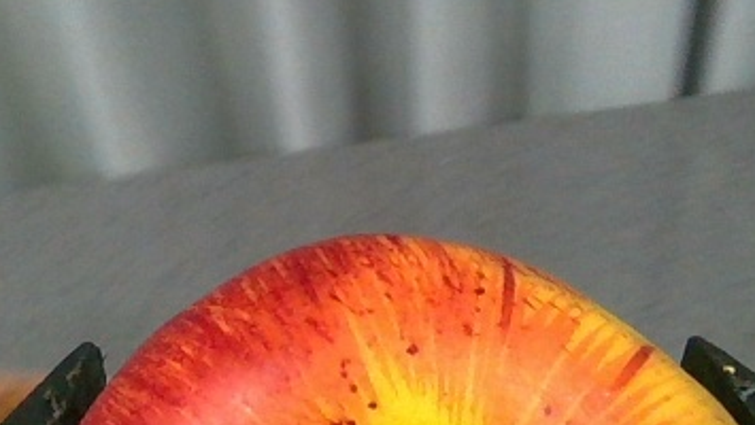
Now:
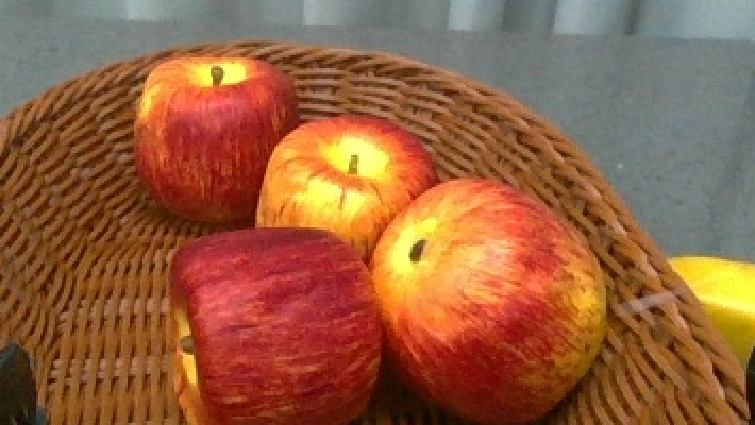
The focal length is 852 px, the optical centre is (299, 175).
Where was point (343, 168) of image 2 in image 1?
out of view
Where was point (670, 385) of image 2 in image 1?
out of view
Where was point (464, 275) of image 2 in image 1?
out of view
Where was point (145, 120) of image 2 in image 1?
out of view
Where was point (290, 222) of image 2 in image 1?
out of view
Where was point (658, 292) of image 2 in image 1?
out of view
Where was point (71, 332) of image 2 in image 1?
out of view
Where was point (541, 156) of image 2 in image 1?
out of view
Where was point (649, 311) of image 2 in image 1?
out of view
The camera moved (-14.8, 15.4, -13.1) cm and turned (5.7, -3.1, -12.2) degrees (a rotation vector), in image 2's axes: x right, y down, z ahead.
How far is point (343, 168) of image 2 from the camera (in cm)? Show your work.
Same point in image 1: out of view, so can't triangulate
Estimated depth ≈ 29.9 cm
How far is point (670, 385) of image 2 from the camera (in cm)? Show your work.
Same point in image 1: out of view, so can't triangulate
Estimated depth ≈ 22.8 cm
